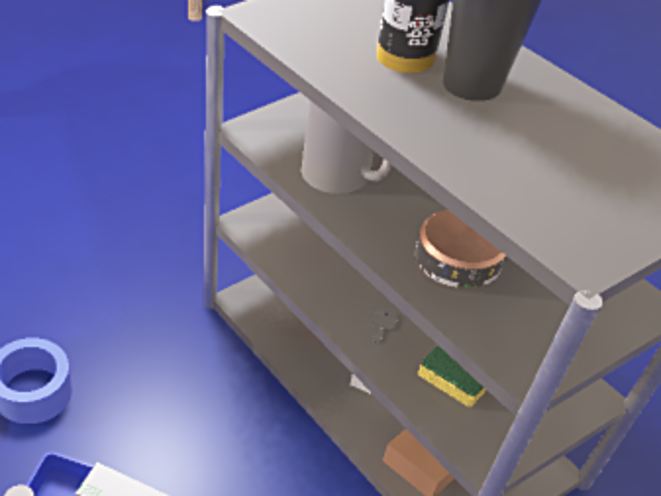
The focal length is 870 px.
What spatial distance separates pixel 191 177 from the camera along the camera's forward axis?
4.767 feet

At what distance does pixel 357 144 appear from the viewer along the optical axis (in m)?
0.938

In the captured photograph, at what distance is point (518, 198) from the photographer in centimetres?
76.8

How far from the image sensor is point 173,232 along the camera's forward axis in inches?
53.26

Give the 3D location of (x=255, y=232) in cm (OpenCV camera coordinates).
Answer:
(-9.6, -2.1, 113.4)

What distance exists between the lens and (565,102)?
2.875 feet

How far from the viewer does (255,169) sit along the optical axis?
1005mm

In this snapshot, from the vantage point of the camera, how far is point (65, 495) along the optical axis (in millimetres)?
992

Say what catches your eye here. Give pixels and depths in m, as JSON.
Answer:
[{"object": "block", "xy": [416, 465], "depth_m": 1.031}]

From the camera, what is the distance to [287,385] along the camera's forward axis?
1.149 meters
